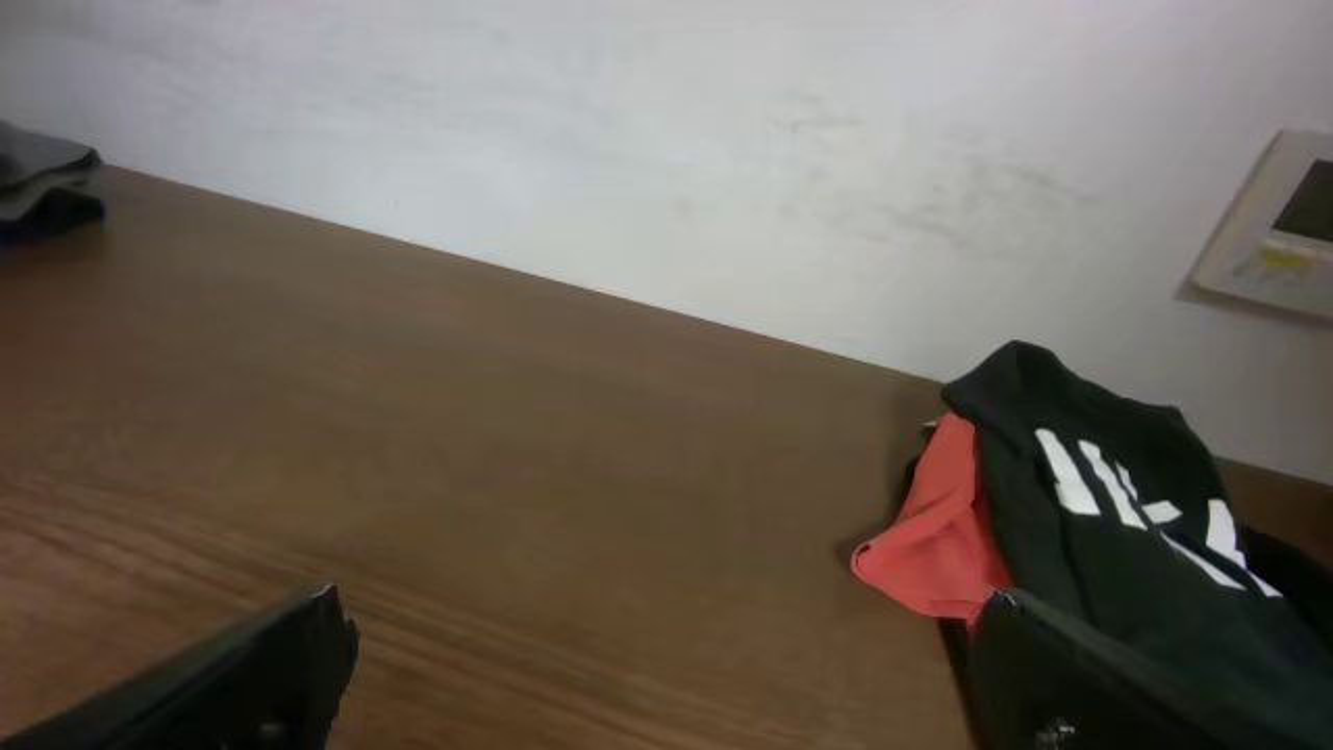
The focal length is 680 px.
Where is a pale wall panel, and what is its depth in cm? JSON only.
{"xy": [1271, 217], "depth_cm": 50.2}
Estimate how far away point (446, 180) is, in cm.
61.8
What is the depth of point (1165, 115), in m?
0.493
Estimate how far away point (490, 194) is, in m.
0.616
